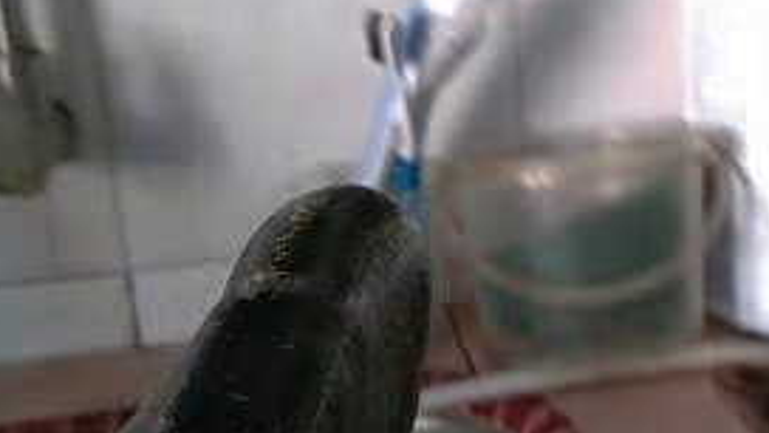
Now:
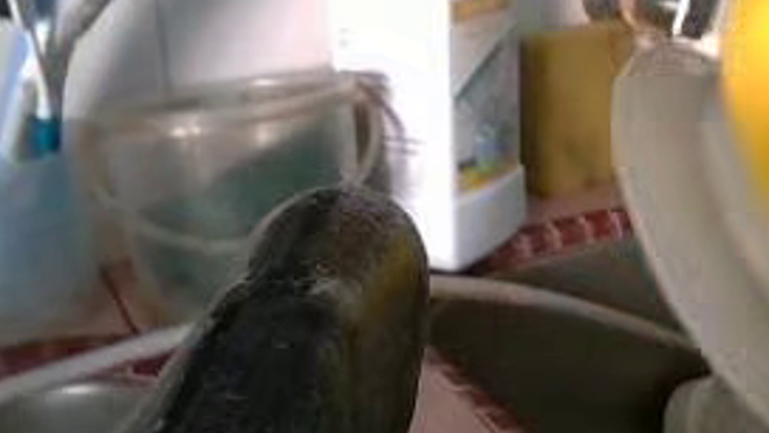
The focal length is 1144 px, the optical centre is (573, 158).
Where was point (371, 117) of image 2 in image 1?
[720, 175]
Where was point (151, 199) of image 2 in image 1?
[496, 243]
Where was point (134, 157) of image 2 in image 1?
[484, 200]
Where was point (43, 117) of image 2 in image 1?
[406, 157]
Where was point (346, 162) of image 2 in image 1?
[690, 220]
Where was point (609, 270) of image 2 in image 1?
out of view
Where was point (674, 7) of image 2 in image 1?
out of view
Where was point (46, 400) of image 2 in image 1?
hidden
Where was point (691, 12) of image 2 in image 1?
out of view
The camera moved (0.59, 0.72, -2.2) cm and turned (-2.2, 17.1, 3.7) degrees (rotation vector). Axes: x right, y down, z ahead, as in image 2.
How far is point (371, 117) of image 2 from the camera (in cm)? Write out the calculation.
Match in image 1: (720, 175)
Lens distortion: small
Corrected for the turn = (720, 175) rotated by (2.2, -17.1, -3.7) degrees = (375, 132)
Shift in y = 132 - 117 = 15 px
Pixels from centre = 132 - 158 = -26 px
Depth = (focal length * move down - pixels from centre * move ahead) / shift = (1144 * 0.72 - (-26) * (-2.2)) / 15 = (823.68 - 57.2) / 15 = 766.48 / 15 = 51.1 cm
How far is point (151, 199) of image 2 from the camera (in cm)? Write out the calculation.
Match in image 1: (496, 243)
Lens distortion: small
Corrected for the turn = (496, 243) rotated by (2.2, -17.1, -3.7) degrees = (141, 220)
Shift in y = 220 - 199 = 21 px
Pixels from centre = 220 - 158 = 62 px
Depth = (focal length * move down - pixels from centre * move ahead) / shift = (1144 * 0.72 - 62 * (-2.2)) / 21 = (823.68 - (-136.4)) / 21 = 960.08 / 21 = 45.7 cm
